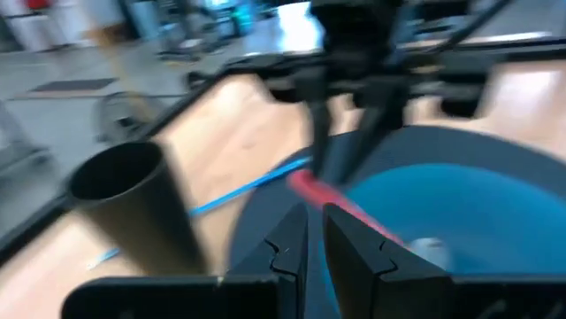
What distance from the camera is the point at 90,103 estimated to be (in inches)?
136.05

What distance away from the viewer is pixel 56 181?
2.136 m

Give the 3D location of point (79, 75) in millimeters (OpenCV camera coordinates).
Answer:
(-3311, -1397, 4554)

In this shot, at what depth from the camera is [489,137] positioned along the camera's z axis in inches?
14.22

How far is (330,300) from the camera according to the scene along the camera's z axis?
0.760ft

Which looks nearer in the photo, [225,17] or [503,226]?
[503,226]

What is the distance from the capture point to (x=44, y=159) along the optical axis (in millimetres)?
2440

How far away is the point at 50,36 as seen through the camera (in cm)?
557.2

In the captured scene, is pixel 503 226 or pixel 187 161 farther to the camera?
pixel 187 161

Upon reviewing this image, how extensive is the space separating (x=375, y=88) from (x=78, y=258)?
354 mm

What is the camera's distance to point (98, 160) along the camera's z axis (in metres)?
0.232

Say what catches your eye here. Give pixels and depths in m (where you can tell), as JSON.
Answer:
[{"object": "thin blue utensil", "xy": [252, 184], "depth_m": 0.360}, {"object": "red-handled utensil", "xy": [340, 203]}]

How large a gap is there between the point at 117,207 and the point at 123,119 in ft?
5.679

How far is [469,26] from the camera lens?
1.768 ft

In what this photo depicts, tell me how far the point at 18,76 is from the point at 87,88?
2.104 metres

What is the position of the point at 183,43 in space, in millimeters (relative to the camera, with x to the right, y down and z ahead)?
(-1632, -1904, 4569)

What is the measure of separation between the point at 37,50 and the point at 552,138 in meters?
7.732

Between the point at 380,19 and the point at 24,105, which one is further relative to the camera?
the point at 24,105
